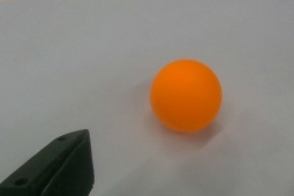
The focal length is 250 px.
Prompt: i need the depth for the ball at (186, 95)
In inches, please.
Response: 4.9 in.

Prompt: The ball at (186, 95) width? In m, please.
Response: Something like 0.038 m.

